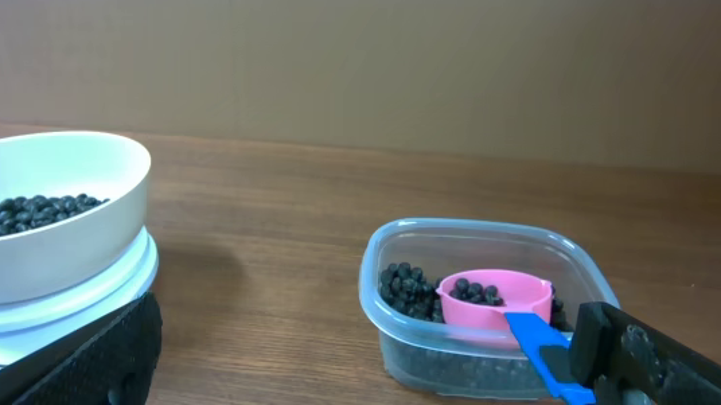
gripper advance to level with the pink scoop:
180 mm.
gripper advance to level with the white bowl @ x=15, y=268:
135 mm.
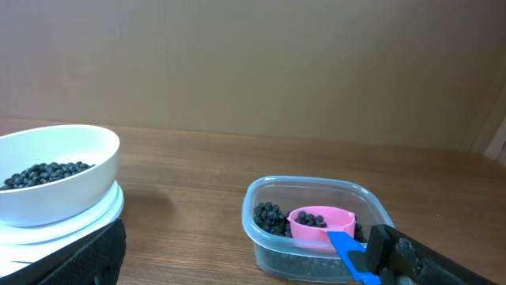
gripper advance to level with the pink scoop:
179 mm.
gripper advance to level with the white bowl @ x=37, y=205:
133 mm.
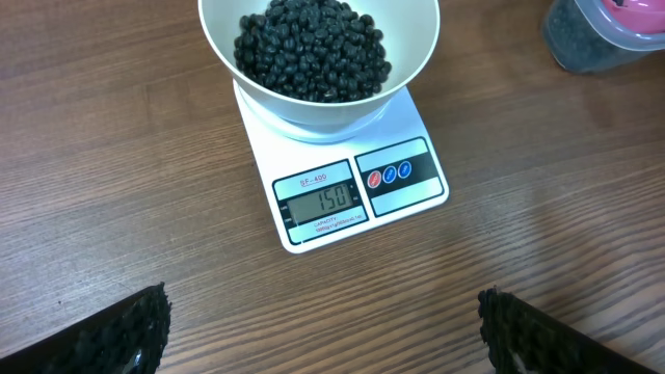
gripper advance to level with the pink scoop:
268 mm.
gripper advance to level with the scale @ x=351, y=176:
191 mm.
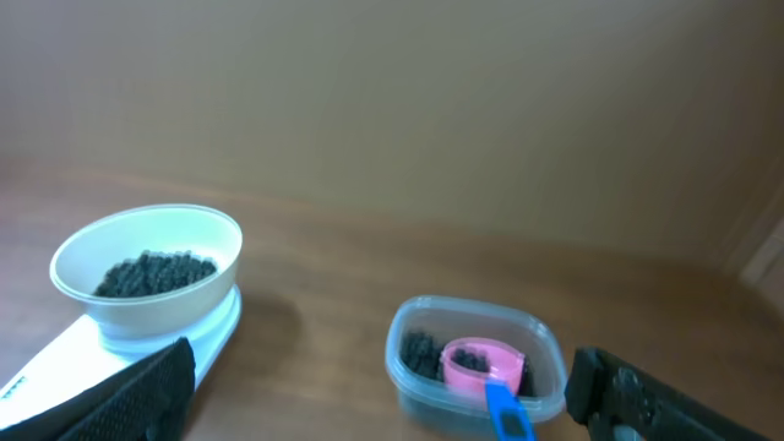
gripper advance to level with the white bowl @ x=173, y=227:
346 mm.
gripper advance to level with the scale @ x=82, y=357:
210 mm.
